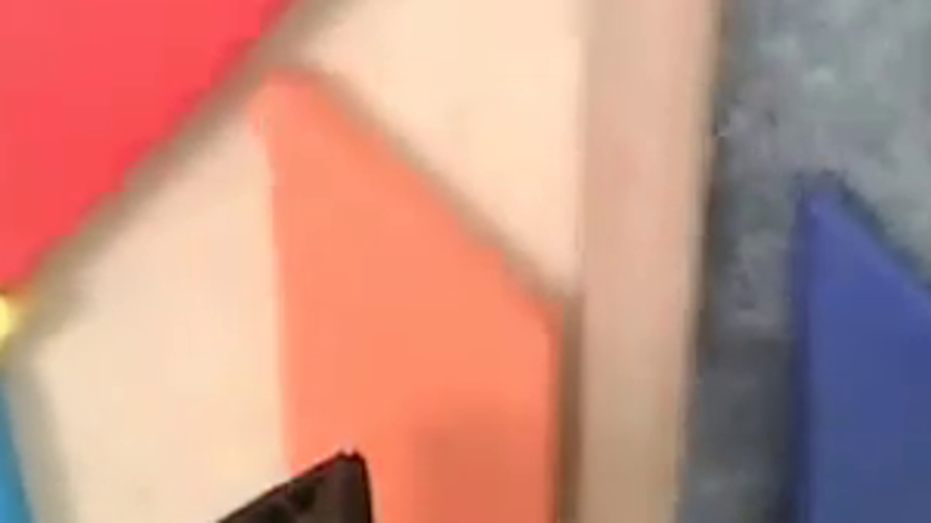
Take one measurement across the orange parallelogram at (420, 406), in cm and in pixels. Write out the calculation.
True size ≈ 2.9 cm
Opposite edges: (286, 419), (560, 393)
Size in pixels = sqrt((560 - 286)^2 + (419 - 393)^2) = 275 px
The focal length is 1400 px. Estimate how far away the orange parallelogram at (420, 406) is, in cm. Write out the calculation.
Depth = focal length * true size / size in pixels = 1400 * 2.9 / 275 = 14.8 cm
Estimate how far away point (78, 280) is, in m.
0.143
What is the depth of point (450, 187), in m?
0.138
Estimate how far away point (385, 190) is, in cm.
13.4
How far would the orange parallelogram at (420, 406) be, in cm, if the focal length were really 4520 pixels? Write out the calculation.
Depth = focal length * true size / size in pixels = 4520 * 2.9 / 275 = 47.7 cm
